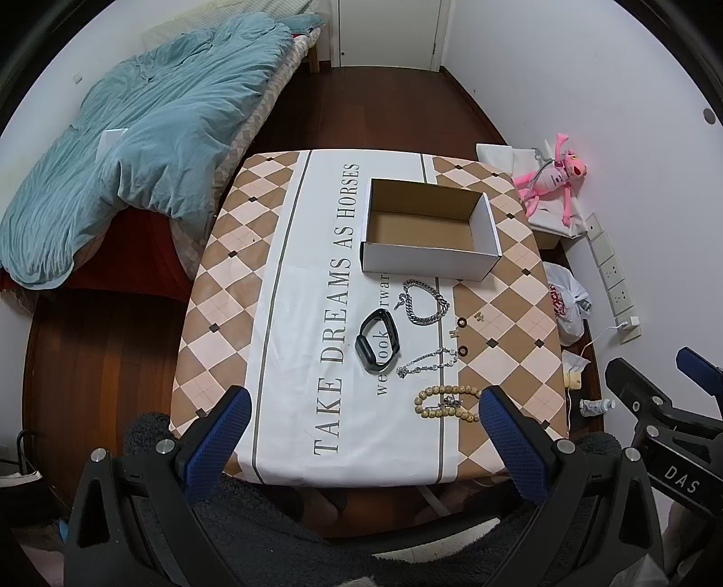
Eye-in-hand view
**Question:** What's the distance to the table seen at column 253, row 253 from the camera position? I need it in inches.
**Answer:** 15.6 in

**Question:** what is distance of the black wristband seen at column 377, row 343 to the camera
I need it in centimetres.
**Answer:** 34.8 cm

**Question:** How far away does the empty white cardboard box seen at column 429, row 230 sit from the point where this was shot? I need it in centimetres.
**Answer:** 41.7 cm

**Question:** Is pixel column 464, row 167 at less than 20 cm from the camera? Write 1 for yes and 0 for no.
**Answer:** 0

